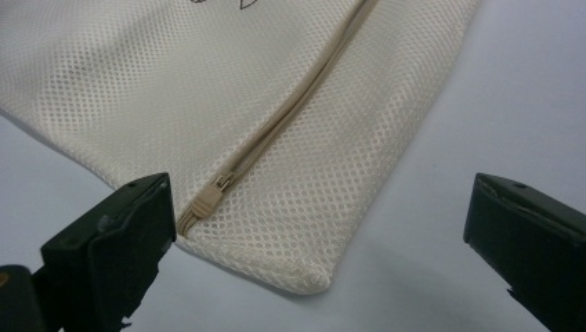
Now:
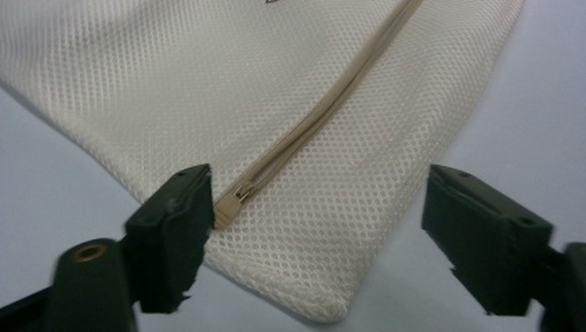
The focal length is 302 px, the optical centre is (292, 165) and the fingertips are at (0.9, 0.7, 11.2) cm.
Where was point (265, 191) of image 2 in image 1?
[246, 179]
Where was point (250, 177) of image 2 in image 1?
[230, 167]
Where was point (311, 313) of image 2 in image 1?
[292, 285]
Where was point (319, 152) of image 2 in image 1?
[297, 136]
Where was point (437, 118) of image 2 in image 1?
[409, 86]
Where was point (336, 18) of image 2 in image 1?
[306, 11]
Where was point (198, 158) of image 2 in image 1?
[182, 157]
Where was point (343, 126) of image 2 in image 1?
[319, 109]
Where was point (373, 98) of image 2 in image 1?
[347, 79]
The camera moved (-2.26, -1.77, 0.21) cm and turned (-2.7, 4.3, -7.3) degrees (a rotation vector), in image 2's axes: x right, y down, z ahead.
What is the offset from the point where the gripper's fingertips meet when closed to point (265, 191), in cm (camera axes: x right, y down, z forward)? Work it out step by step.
Same point in image 1: (246, 179)
Lens distortion: small
Without the rotation = (246, 179) rotated by (2.7, -4.3, 7.3) degrees = (222, 157)
Parallax in x = 222 - 265 = -43 px
Pixels from centre = 222 - 292 = -70 px
Depth = (focal length * move right - pixels from centre * move ahead) / parallax = (302 * (-2.26) - (-70) * 0.21) / (-43) = (-682.52 - (-14.7)) / (-43) = -667.82 / (-43) = 15.5 cm
Right of the camera = (x - centre x) * depth / focal length = (265 - 292) * 15.5 / 302 = -1.4 cm
Down from the camera = (y - centre y) * depth / focal length = (191 - 165) * 15.5 / 302 = 1.3 cm
Offset = (right, down, depth) - fingertips = (-1.4, 1.3, 15.5) - (0.9, 0.7, 11.2) = (-2.3, 0.6, 4.3) cm
If I closed now, would that point be between the fingertips? no
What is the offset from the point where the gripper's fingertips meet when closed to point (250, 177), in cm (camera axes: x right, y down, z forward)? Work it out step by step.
Same point in image 1: (230, 167)
Lens distortion: small
Without the rotation = (230, 167) rotated by (2.7, -4.3, 7.3) degrees = (207, 143)
Parallax in x = 207 - 250 = -43 px
Pixels from centre = 207 - 292 = -85 px
Depth = (focal length * move right - pixels from centre * move ahead) / parallax = (302 * (-2.26) - (-85) * 0.21) / (-43) = (-682.52 - (-17.85)) / (-43) = -664.67 / (-43) = 15.5 cm
Right of the camera = (x - centre x) * depth / focal length = (250 - 292) * 15.5 / 302 = -2.2 cm
Down from the camera = (y - centre y) * depth / focal length = (177 - 165) * 15.5 / 302 = 0.6 cm
Offset = (right, down, depth) - fingertips = (-2.2, 0.6, 15.5) - (0.9, 0.7, 11.2) = (-3.1, -0.1, 4.3) cm
If I closed now, would that point be between the fingertips? no
